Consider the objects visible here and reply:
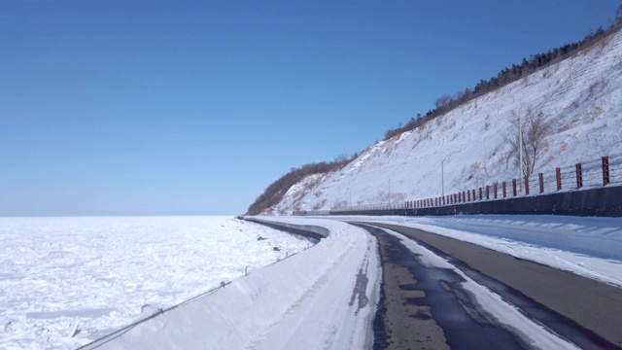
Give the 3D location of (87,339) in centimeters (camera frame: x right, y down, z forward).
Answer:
(-315, 233, 789)

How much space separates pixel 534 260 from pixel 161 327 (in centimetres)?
1478

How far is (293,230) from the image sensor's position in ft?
163

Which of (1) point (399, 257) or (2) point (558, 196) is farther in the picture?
(2) point (558, 196)

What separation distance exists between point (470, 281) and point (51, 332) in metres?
8.59

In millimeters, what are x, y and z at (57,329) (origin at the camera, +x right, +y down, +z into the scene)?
(-4015, 2443, 8852)

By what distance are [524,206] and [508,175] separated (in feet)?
153

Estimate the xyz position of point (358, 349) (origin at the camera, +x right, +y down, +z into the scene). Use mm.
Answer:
(557, 2062, 6598)

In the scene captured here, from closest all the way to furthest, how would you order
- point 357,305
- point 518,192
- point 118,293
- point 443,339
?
point 443,339 → point 357,305 → point 118,293 → point 518,192

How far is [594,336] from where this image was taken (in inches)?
277

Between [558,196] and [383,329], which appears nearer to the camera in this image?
[383,329]

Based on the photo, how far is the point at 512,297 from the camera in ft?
33.6

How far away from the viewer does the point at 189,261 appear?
2241 cm

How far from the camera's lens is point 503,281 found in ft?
40.8

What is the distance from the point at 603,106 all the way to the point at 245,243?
170 ft

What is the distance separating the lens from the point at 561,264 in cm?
1586

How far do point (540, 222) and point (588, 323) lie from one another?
1888 centimetres

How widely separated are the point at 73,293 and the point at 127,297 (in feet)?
5.60

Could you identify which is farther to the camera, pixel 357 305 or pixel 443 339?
pixel 357 305

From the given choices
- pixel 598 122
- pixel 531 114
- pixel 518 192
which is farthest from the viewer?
pixel 531 114

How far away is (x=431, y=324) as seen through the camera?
8102 millimetres

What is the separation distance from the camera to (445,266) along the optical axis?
16.0 metres

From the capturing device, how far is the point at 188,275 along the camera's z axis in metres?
16.8
